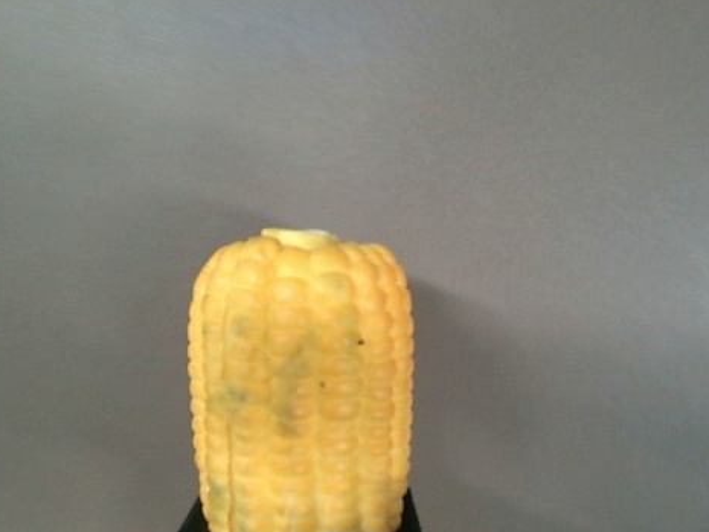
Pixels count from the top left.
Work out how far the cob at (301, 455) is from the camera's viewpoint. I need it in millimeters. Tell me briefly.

Along the camera's viewing axis, the cob at (301, 455) is 118 millimeters out.

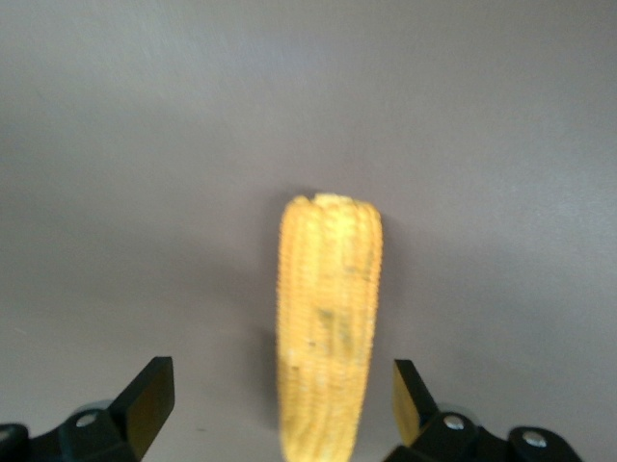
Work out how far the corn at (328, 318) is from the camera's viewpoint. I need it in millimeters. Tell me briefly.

Along the camera's viewing axis, the corn at (328, 318) is 173 millimeters out.

